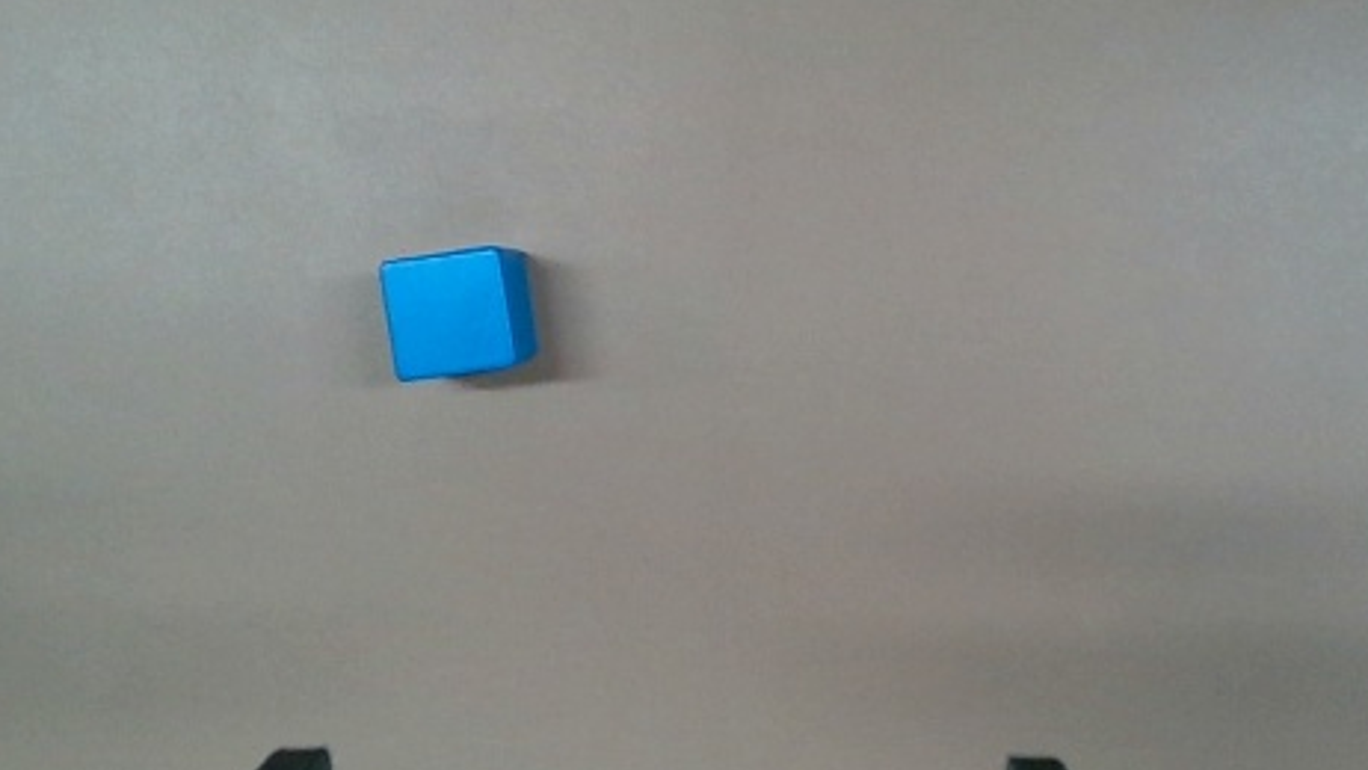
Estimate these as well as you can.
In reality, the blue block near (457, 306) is 55 mm wide.
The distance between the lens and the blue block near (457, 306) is 455 mm.
